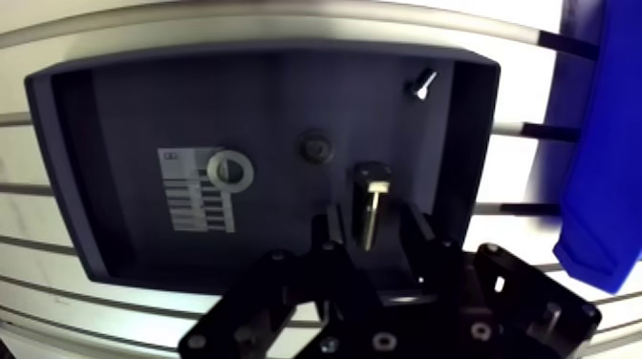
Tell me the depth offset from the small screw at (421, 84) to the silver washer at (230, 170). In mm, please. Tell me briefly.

28 mm behind.

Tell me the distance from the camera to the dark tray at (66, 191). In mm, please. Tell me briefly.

Roughly 160 mm from the viewpoint.

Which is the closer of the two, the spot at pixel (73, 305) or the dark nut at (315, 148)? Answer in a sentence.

The dark nut at (315, 148) is nearer.

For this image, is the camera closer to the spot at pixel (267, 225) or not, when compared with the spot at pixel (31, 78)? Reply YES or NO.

NO

